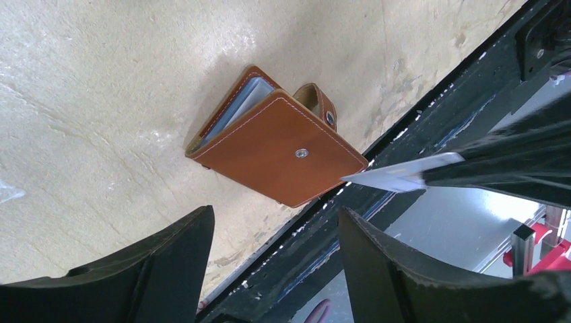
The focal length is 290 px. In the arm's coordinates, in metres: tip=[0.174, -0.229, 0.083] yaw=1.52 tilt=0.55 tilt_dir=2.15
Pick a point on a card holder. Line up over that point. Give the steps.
Card holder: pixel (278, 149)
Going straight down, the gripper lands at: (240, 163)
Gap right in the image ~ 0.023 m
Gap up in the image ~ 0.010 m
Image right, in the arm's axes = (cos(yaw), sin(yaw)) = (cos(1.52), sin(1.52)) = (0.051, 0.999)
Image up, in the arm's axes = (-sin(yaw), cos(yaw)) = (-0.999, 0.051)
Move = gap right * image right + gap up * image up = 0.023 * (0.051, 0.999) + 0.010 * (-0.999, 0.051) = (-0.009, 0.023) m
Target = tip + move = (0.174, -0.229) + (-0.009, 0.023) = (0.165, -0.206) m
Length of the move = sqrt((-0.009)**2 + 0.023**2) = 0.025 m
Lined up to begin with (within 0.02 m)? 0.025 >= 0.02, so no
